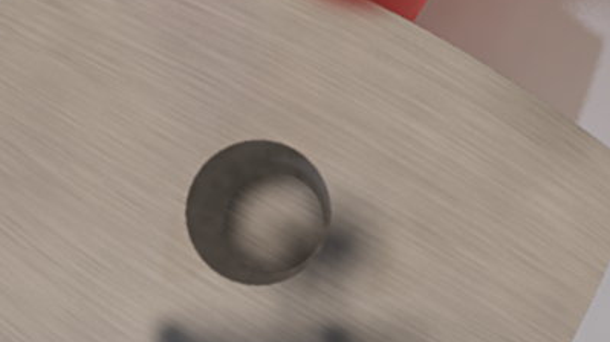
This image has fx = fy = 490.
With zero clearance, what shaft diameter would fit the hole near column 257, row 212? 3 cm
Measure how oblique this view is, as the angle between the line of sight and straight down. 9°
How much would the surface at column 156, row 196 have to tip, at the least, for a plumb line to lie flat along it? 90°
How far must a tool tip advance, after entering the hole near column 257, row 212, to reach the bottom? 6 cm
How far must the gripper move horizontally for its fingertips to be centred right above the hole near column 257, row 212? 4 cm
